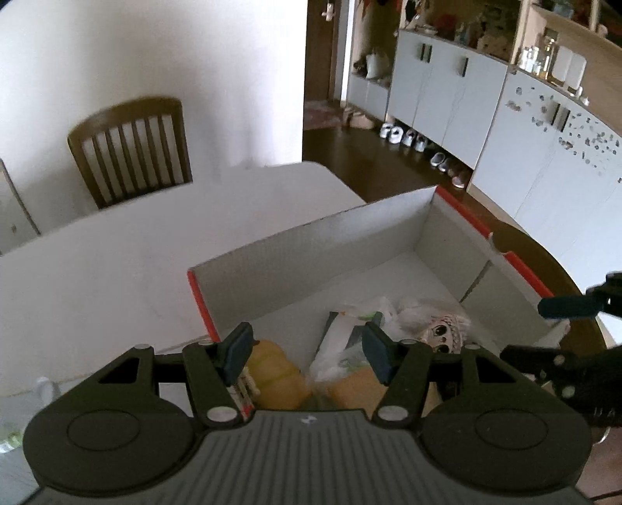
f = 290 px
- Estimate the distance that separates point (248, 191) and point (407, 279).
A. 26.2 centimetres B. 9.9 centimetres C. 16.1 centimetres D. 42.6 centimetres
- A. 26.2 centimetres
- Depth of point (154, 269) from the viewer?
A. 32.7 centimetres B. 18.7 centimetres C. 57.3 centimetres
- A. 32.7 centimetres
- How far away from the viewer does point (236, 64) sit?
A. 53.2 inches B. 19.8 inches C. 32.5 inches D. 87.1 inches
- C. 32.5 inches
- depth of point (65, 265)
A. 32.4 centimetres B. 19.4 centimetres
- A. 32.4 centimetres
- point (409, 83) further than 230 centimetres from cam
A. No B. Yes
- A. No
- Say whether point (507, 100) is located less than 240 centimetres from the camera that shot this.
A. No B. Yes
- B. Yes
